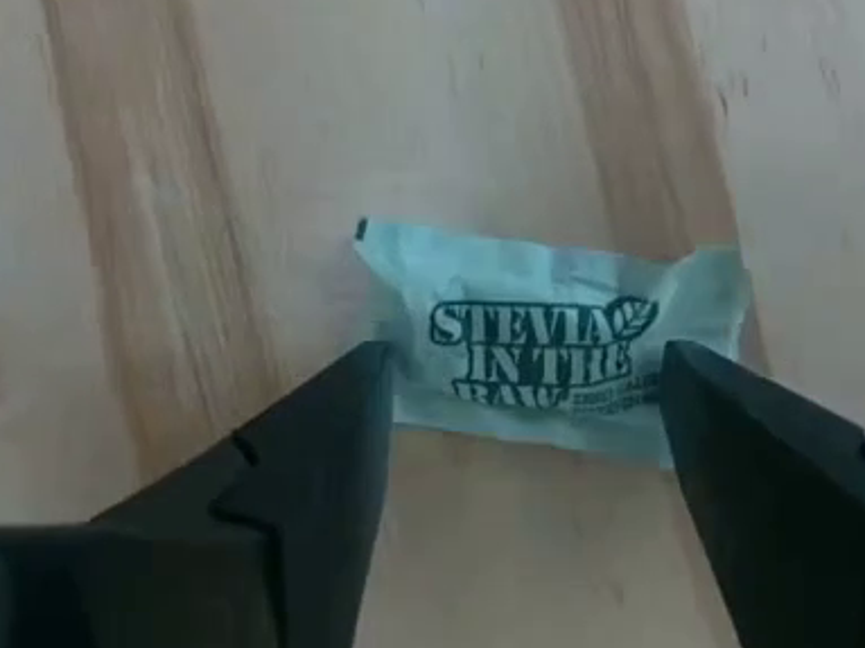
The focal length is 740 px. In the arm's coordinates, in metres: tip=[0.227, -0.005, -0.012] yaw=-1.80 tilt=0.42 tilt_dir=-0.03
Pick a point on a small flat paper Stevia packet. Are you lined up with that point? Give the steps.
Small flat paper Stevia packet: pixel (552, 351)
Going straight down, the gripper lands at: (545, 381)
Gap right in the image ≈ 0.001 m
Gap up in the image ≈ 0.005 m
Image right, in the arm's axes = (cos(yaw), sin(yaw)) = (cos(-1.80), sin(-1.80)) = (-0.227, -0.974)
Image up, in the arm's axes = (-sin(yaw), cos(yaw)) = (0.974, -0.227)
Move = gap right × image right + gap up × image up = 0.001 × (-0.227, -0.974) + 0.005 × (0.974, -0.227) = (0.005, -0.002) m
New position = tip + move = (0.227, -0.005) + (0.005, -0.002) = (0.232, -0.007) m
Length of the move = √(0.005² + (-0.002)²) = 0.005 m
Lined up (within 0.02 m)? 0.005 < 0.02, so yes
